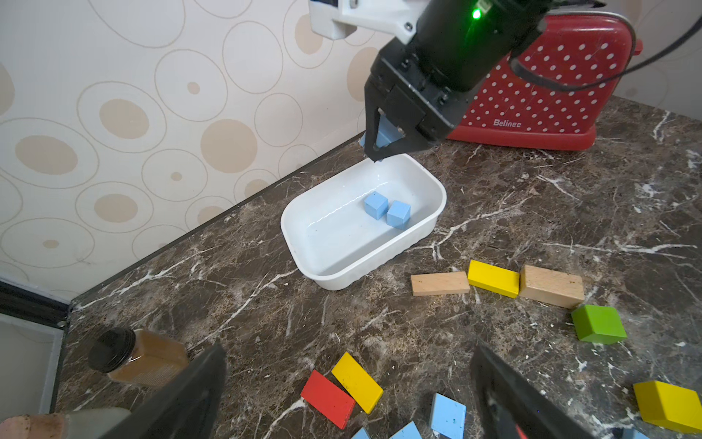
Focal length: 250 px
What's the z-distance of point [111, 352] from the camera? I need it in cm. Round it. 27 cm
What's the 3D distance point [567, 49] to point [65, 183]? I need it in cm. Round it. 78 cm
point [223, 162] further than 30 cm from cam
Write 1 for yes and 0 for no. 1
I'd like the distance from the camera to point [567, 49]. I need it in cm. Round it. 34 cm
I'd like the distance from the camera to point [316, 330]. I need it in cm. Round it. 35 cm
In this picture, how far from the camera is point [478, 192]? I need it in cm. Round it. 43 cm
